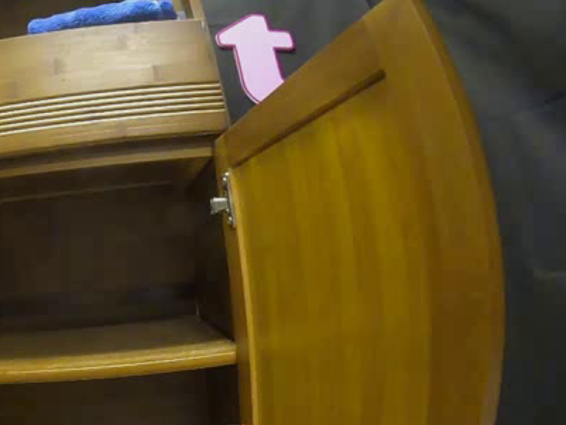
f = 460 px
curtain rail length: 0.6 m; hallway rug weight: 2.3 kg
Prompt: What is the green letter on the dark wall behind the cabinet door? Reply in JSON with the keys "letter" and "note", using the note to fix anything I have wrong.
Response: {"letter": "t", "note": "The letter is pink, not green."}

Prompt: Relative to the camera, is the point at (64, 373) nearer than the open shoe cabinet at (7, 292)?
Response: yes

Prompt: Now find how far the open shoe cabinet at (7, 292) is from the point at (140, 362). Report lengths in inches. A rough figure will do.
Response: 17 inches

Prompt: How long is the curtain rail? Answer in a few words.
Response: 0.6 m

Prompt: What's the distance to the point at (116, 108) from the camera position? Report lengths in inches. A rough figure will do.
Response: 16 inches

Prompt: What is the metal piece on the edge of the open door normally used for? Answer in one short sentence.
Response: It is hardware normally used to attach a door or hold it shut.

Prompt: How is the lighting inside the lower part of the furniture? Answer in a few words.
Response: Dim and shadowy.

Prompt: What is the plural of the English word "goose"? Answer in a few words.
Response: Geese.

